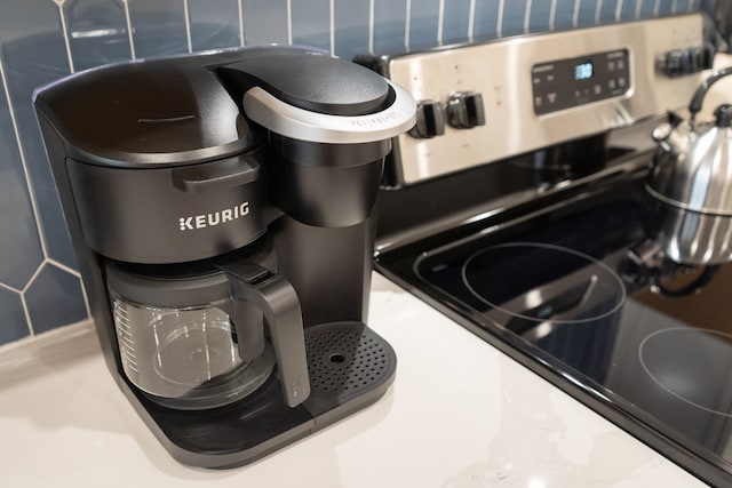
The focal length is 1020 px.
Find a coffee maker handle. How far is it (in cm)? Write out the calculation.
Location: (277, 322)
Endpoints: (249, 262), (308, 396)
Span in the image = √((308 - 249)² + (396 - 262)²) = 146 px
Actual span ≈ 12.6 cm
Depth = focal length × actual span / span in the image = 1020 × 12.6 / 146 = 88.0 cm
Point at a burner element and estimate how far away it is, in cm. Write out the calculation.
Location: (542, 287)
Endpoints: (462, 277), (625, 297)
Span in the image = √((625 - 462)² + (297 - 277)²) = 164 px
Actual span ≈ 20.1 cm
Depth = focal length × actual span / span in the image = 1020 × 20.1 / 164 = 125.0 cm
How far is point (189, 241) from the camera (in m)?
0.88
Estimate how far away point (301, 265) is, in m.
1.03
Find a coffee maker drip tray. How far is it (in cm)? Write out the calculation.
Location: (267, 413)
Endpoints: (168, 449), (392, 353)
Span in the image = √((392 - 168)² + (449 - 353)²) = 244 px
Actual span ≈ 23.7 cm
Depth = focal length × actual span / span in the image = 1020 × 23.7 / 244 = 99.1 cm
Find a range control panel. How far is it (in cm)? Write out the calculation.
Location: (539, 89)
Endpoints: (395, 141), (707, 52)
Span in the image = √((707 - 395)² + (141 - 52)²) = 324 px
Actual span ≈ 42.8 cm
Depth = focal length × actual span / span in the image = 1020 × 42.8 / 324 = 134.7 cm
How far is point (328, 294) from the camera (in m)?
1.08
